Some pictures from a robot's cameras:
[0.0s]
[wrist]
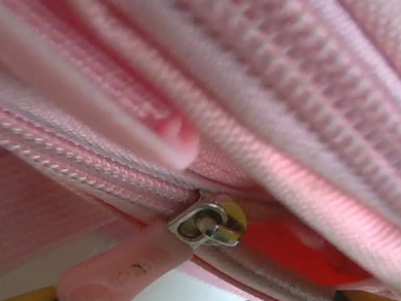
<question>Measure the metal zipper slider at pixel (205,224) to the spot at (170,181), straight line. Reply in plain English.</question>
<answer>1.1 centimeters</answer>
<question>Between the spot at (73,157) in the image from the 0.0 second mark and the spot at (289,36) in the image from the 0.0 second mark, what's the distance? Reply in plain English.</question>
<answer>I'd say 4.3 centimeters.</answer>
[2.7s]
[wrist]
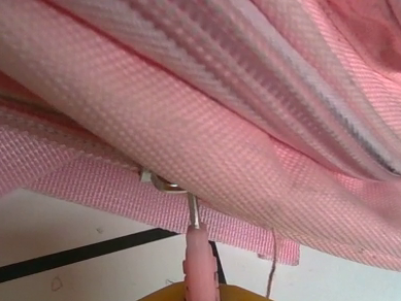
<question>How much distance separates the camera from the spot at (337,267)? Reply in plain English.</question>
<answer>About 16.5 centimeters.</answer>
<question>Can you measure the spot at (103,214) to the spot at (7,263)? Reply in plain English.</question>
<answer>Roughly 2.9 centimeters in a straight line.</answer>
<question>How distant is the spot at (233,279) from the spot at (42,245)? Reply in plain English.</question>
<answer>I'd say 6.4 centimeters.</answer>
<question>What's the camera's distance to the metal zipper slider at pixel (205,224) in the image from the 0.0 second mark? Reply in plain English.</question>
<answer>The depth is 8.3 centimeters.</answer>
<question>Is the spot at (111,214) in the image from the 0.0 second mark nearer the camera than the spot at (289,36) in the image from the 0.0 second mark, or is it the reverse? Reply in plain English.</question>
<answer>Going with the spot at (289,36) in the image from the 0.0 second mark.</answer>
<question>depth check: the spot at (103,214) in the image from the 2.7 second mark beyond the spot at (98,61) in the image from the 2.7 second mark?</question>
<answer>Yep.</answer>
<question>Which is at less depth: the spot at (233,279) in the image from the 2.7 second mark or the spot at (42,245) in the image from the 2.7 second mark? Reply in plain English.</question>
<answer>Closer: the spot at (42,245) in the image from the 2.7 second mark</answer>
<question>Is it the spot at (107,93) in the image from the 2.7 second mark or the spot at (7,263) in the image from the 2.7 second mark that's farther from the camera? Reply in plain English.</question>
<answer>The more distant is the spot at (7,263) in the image from the 2.7 second mark.</answer>
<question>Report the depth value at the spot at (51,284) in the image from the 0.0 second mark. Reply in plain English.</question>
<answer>Approximately 10.3 centimeters.</answer>
